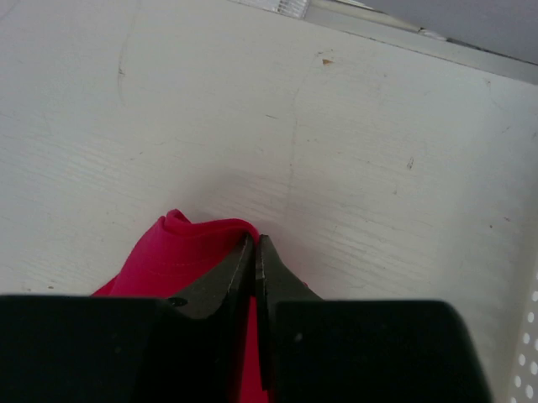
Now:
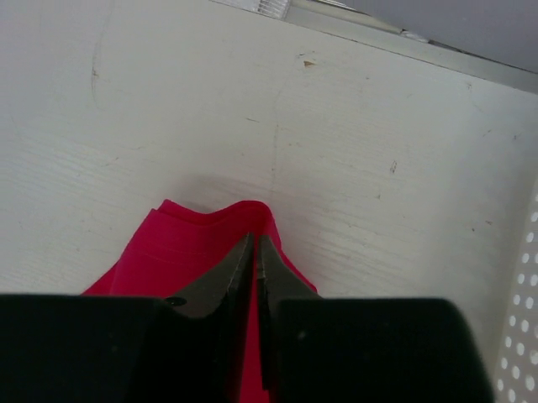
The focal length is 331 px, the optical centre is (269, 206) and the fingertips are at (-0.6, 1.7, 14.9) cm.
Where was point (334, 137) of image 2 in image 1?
[352, 133]
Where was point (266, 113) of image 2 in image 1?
[285, 110]
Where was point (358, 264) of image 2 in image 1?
[374, 258]
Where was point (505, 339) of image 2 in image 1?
[519, 357]
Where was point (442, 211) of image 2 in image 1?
[459, 207]
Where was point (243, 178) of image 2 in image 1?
[262, 173]
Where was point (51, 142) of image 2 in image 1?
[79, 137]
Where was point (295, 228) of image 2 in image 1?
[311, 222]
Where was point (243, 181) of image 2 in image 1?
[262, 176]
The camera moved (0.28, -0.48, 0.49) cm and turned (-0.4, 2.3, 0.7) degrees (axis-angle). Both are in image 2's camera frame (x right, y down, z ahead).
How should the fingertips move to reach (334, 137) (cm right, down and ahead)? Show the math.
Same point in image 1: (352, 133)
Lens distortion: small
With the camera's turn undone = (352, 133) rotated by (0.4, -2.3, -0.7) degrees = (337, 130)
Parallax in y = 130 - 137 = -7 px, too small to triangulate
Estimated depth ≈ 19.5 cm
Right of the camera = (x - centre x) * depth / focal length = (334 - 269) * 19.5 / 331 = 3.8 cm
Down from the camera = (y - centre y) * depth / focal length = (137 - 206) * 19.5 / 331 = -4.1 cm
Offset = (right, down, depth) - fingertips = (3.8, -4.1, 19.5) - (-0.6, 1.7, 14.9) = (4.4, -5.8, 4.6) cm
Is that point where the fingertips would close? no
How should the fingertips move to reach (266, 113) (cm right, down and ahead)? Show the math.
Same point in image 1: (285, 110)
Lens distortion: small
With the camera's turn undone = (285, 110) rotated by (0.4, -2.3, -0.7) degrees = (271, 107)
Parallax in y = 107 - 113 = -6 px, too small to triangulate
Estimated depth ≈ 19.8 cm
Right of the camera = (x - centre x) * depth / focal length = (266 - 269) * 19.8 / 331 = -0.2 cm
Down from the camera = (y - centre y) * depth / focal length = (113 - 206) * 19.8 / 331 = -5.6 cm
Offset = (right, down, depth) - fingertips = (-0.2, -5.6, 19.8) - (-0.6, 1.7, 14.9) = (0.4, -7.3, 4.9) cm
Is that point where the fingertips would close? no
